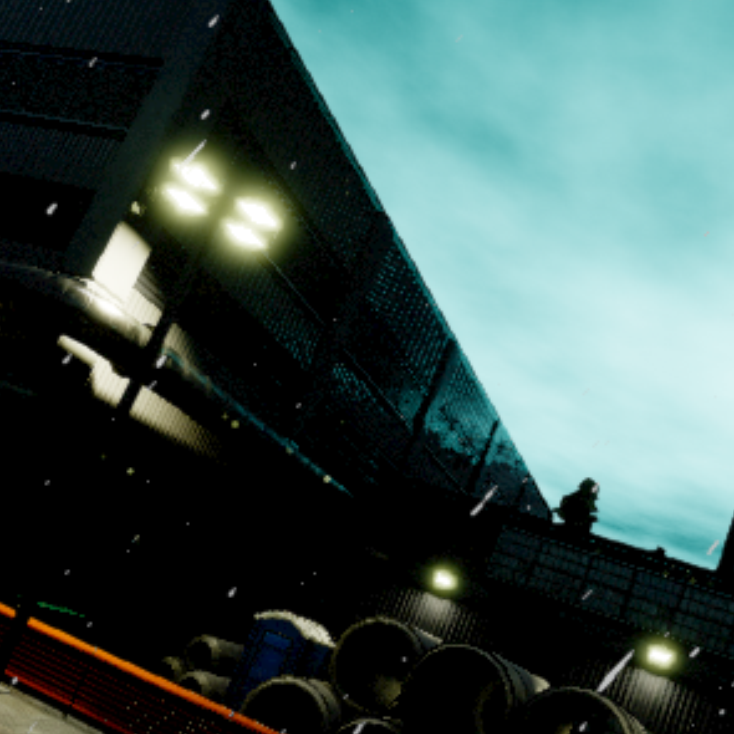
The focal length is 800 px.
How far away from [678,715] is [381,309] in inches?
611

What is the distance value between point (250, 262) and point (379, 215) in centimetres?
596

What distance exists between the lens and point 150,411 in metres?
18.9

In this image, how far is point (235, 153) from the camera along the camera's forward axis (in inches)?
790

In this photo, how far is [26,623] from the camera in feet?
46.6

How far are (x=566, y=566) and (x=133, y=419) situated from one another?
1129cm

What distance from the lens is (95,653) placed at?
1379 cm

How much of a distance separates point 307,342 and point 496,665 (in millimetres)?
12859

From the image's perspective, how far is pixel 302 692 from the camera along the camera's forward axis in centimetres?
1626

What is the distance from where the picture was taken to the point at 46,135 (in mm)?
19482

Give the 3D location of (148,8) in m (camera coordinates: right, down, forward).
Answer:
(-4.57, -7.51, 20.07)

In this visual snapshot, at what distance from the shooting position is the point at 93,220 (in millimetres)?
17428

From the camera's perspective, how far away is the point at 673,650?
1804 cm

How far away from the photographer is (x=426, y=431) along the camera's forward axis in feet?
103

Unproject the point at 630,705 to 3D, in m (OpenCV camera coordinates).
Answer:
(6.53, 8.35, 17.83)

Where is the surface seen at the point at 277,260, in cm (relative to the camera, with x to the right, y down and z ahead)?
(-214, -251, 2208)
